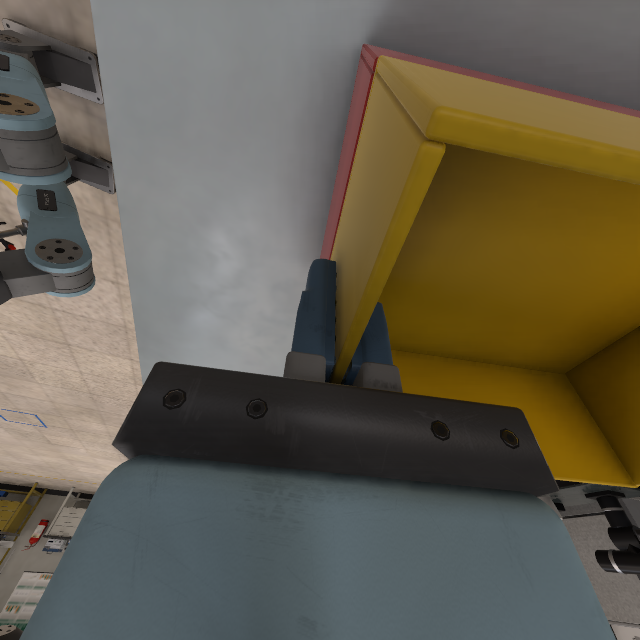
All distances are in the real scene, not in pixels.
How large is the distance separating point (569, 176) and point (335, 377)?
0.124m

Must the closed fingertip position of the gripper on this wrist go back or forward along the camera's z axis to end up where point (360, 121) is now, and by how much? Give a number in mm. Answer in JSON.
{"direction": "back", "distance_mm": 26}

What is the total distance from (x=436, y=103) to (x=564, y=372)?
9.98 inches

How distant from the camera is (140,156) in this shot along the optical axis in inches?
7.52

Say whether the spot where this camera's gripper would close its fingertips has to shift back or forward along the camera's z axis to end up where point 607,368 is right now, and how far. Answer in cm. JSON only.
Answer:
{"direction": "forward", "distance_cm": 5.3}

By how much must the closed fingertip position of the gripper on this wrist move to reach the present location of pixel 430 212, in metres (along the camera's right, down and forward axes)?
(0.043, -0.036, -0.007)

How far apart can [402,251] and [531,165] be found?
58mm

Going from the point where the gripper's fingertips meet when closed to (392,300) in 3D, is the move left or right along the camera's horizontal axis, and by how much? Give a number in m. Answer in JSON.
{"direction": "right", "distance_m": 0.037}

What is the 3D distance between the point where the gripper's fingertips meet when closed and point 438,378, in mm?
108

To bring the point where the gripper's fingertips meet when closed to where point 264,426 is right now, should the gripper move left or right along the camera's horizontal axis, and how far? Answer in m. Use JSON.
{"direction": "left", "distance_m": 0.018}

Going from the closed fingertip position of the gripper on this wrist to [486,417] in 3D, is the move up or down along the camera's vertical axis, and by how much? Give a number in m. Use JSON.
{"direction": "down", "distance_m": 0.037}

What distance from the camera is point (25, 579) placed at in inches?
210.64

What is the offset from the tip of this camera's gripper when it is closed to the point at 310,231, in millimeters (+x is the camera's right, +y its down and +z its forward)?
(-14, -60, 96)

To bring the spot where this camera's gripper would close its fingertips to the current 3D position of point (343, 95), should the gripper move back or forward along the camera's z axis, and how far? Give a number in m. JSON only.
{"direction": "forward", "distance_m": 0.031}

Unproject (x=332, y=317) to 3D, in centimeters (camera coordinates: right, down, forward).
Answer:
(0.4, -0.1, 9.4)

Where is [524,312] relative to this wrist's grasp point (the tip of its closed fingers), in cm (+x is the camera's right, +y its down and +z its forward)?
(11.8, 0.8, 3.6)

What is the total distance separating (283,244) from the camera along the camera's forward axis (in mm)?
237

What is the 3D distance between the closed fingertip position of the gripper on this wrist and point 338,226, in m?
0.033

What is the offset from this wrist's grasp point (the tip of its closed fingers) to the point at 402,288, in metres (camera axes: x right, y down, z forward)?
(0.041, -0.006, 0.027)

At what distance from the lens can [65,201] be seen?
82.0 cm
